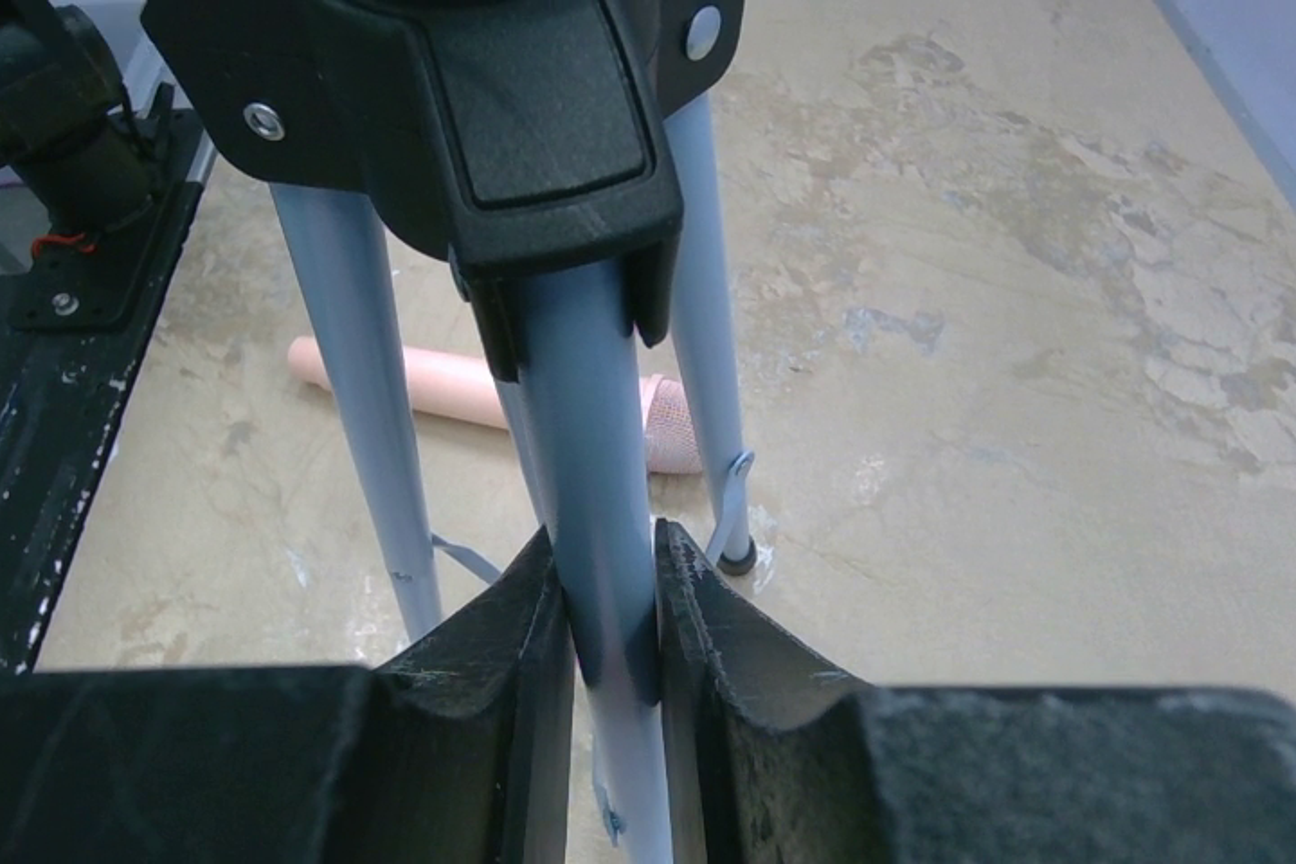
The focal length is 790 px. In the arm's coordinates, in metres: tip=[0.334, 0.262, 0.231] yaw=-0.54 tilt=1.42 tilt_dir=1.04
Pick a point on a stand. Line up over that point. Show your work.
Stand: pixel (593, 414)
Where the gripper would land: (612, 581)
Offset right in the picture: about 0.001 m
Offset up in the picture: about -0.009 m (measured in the arm's xy plane; from this camera angle, the point appears above the landing spot)
Picture right, in the arm's axes = (cos(yaw), sin(yaw)) = (cos(-0.54), sin(-0.54)) = (0.858, -0.514)
Picture up, in the arm's axes = (-sin(yaw), cos(yaw)) = (0.514, 0.858)
Move = offset right * picture right + offset up * picture up = 0.001 * (0.858, -0.514) + (-0.009) * (0.514, 0.858) = (-0.004, -0.008) m
Goal = tip + move = (0.334, 0.262) + (-0.004, -0.008) = (0.330, 0.254) m
Length of the move = sqrt((-0.004)^2 + (-0.008)^2) = 0.009 m
Lined up before the move (within 0.02 m)? 0.009 < 0.02, so yes
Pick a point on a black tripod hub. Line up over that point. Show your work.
Black tripod hub: pixel (458, 108)
Where the gripper would land: (612, 581)
Offset right in the picture: about -0.010 m
Offset up in the picture: about 0.005 m
Picture right, in the arm's axes = (cos(yaw), sin(yaw)) = (cos(-0.54), sin(-0.54)) = (0.858, -0.514)
Picture up, in the arm's axes = (-sin(yaw), cos(yaw)) = (0.514, 0.858)
Move = offset right * picture right + offset up * picture up = -0.010 * (0.858, -0.514) + 0.005 * (0.514, 0.858) = (-0.006, 0.009) m
Goal = tip + move = (0.334, 0.262) + (-0.006, 0.009) = (0.328, 0.271) m
Length of the move = sqrt((-0.006)^2 + 0.009^2) = 0.011 m
Lined up before the move (within 0.02 m)? 0.011 < 0.02, so yes
